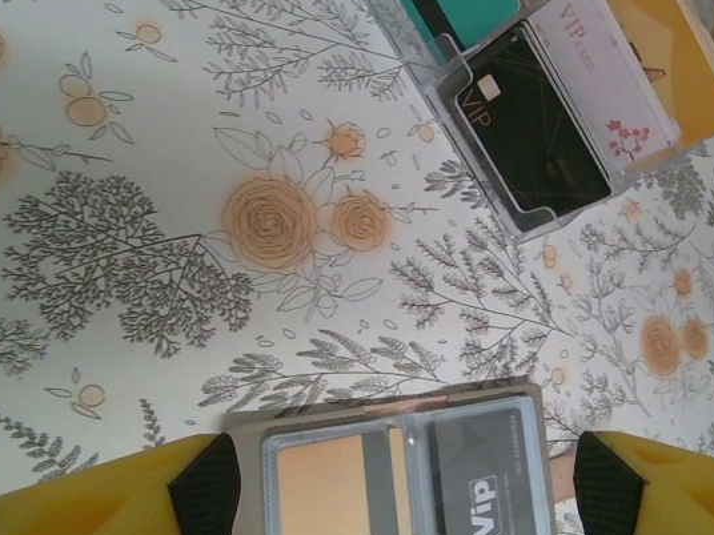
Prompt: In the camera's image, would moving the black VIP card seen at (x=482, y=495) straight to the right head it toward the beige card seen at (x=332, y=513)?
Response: no

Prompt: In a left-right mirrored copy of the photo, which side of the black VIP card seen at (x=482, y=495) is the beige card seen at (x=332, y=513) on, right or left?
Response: right

